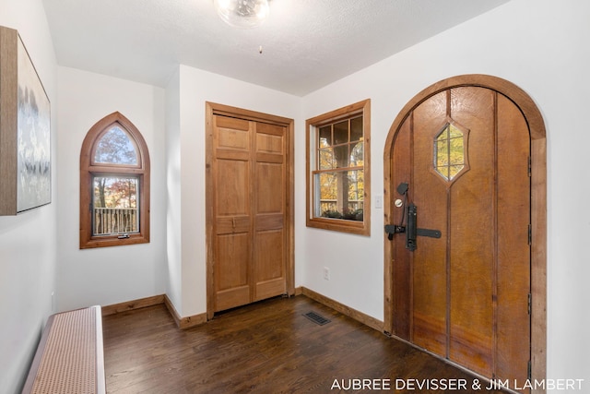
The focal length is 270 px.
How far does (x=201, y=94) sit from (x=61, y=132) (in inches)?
58.8

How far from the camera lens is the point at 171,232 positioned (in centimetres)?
303

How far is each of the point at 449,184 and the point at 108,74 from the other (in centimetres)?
362

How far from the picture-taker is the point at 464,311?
206 centimetres

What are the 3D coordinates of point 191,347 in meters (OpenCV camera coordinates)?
(-0.91, 1.32, 2.35)

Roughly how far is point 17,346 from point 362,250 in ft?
8.40

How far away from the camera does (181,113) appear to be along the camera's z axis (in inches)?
107

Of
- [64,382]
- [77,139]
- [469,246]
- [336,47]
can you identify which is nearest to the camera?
[64,382]

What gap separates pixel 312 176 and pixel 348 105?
1.00m

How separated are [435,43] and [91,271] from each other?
13.2 ft

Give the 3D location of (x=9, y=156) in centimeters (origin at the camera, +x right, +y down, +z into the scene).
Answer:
(-103, -15, 97)

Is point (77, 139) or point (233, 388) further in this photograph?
point (77, 139)

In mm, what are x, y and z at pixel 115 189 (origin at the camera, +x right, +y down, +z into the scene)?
(-2091, -86, 3131)

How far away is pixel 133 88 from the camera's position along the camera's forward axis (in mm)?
3152

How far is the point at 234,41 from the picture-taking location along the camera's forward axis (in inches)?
90.9

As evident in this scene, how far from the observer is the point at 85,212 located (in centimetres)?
291

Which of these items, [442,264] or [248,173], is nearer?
[442,264]

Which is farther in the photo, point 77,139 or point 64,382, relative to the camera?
point 77,139

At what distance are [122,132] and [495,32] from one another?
3.67 meters

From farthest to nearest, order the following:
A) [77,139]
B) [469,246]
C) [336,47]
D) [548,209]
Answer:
1. [77,139]
2. [336,47]
3. [469,246]
4. [548,209]

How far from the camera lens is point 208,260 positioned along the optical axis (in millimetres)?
2889

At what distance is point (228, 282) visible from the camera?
307 cm

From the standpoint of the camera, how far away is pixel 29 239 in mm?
1573
